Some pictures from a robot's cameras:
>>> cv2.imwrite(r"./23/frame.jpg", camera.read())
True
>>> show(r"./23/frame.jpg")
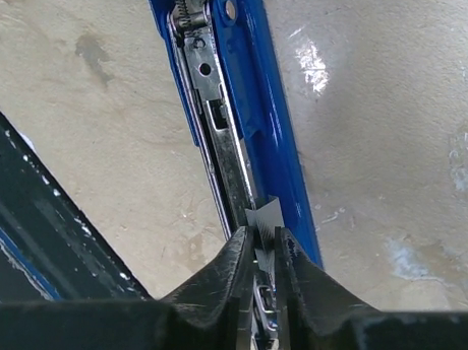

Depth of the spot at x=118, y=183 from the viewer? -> Around 20.6 cm.
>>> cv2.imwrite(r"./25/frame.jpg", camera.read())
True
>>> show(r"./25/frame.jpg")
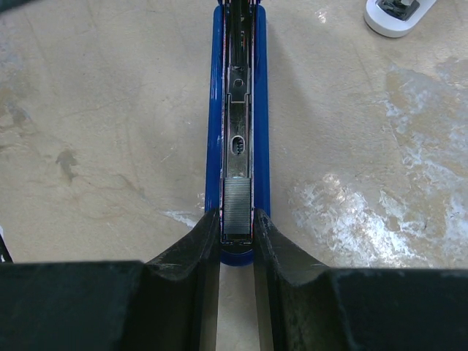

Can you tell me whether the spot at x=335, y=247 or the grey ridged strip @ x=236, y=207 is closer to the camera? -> The grey ridged strip @ x=236, y=207 is closer.
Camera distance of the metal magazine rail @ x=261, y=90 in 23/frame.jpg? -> That's 14.3 cm.
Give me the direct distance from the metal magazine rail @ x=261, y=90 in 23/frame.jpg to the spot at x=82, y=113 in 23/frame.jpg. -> Just about 9.7 cm.
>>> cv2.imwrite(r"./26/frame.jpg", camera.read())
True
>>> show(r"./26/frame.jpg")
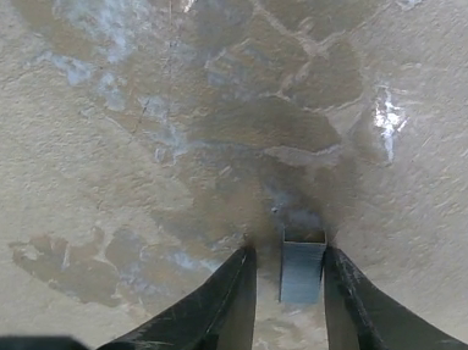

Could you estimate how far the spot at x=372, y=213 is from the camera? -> Its depth is about 13.6 cm.
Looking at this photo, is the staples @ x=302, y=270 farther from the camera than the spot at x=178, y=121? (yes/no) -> yes
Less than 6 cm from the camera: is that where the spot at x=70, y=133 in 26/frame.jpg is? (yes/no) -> no
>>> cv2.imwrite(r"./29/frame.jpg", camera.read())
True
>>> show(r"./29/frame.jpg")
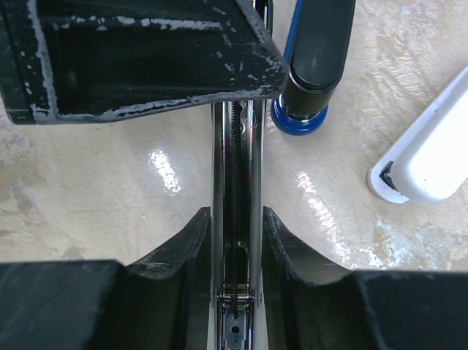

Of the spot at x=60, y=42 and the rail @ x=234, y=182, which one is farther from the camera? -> The rail @ x=234, y=182 lies farther out.
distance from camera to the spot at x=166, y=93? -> Around 8.5 cm.
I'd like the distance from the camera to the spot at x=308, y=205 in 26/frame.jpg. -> Depth: 13.6 cm.
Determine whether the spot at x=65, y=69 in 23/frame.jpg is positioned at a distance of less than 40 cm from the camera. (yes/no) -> yes
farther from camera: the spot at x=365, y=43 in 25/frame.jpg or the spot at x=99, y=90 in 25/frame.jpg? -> The more distant is the spot at x=99, y=90 in 25/frame.jpg.
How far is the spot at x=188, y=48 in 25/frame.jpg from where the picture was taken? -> It's about 18.7 cm away.
